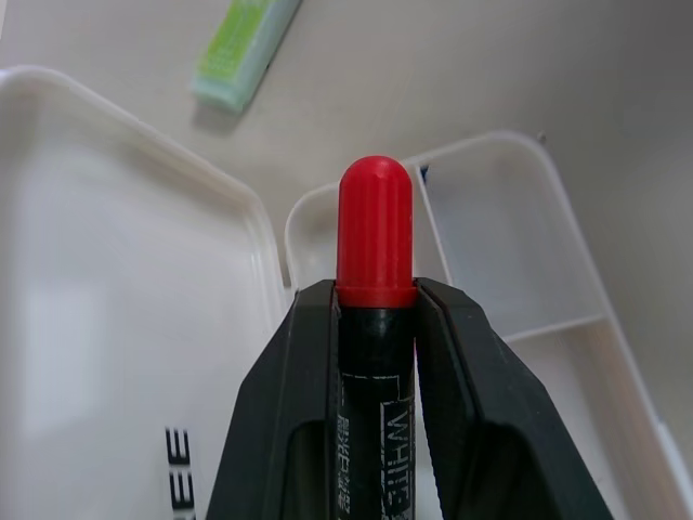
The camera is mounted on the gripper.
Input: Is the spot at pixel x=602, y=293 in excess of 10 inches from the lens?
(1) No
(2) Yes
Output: 1
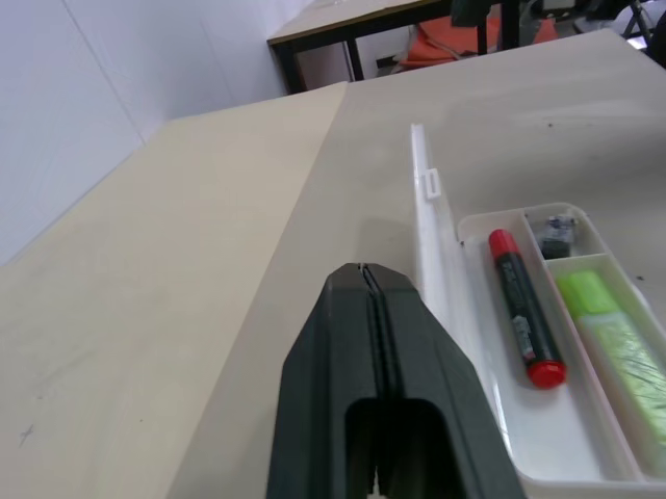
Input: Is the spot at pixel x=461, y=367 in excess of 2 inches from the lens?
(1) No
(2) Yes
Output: 2
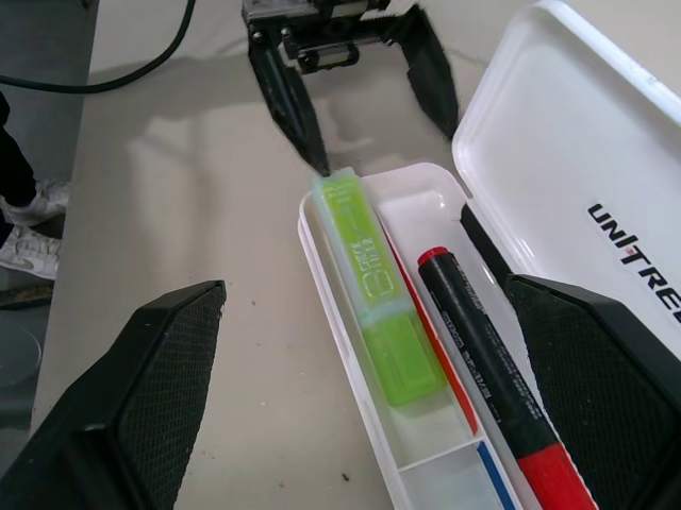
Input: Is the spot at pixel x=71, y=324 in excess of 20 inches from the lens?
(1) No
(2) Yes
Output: 1
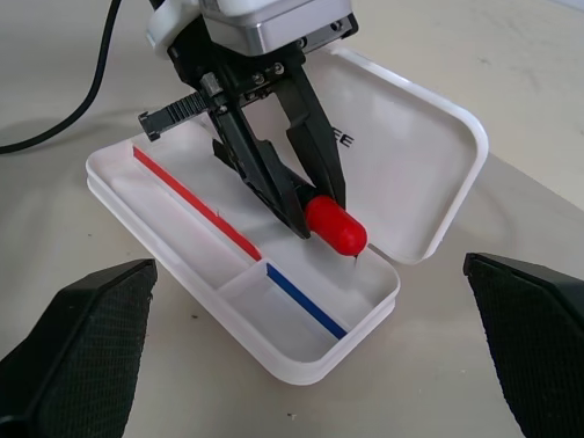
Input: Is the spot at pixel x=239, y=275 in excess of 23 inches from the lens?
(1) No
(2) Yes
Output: 1
